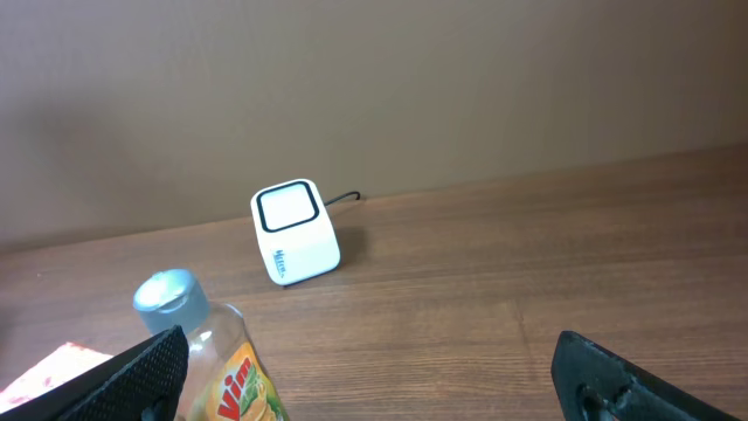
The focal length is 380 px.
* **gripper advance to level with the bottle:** 7.4 cm
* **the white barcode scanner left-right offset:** 8.5 cm left
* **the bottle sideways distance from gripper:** 7.9 cm left
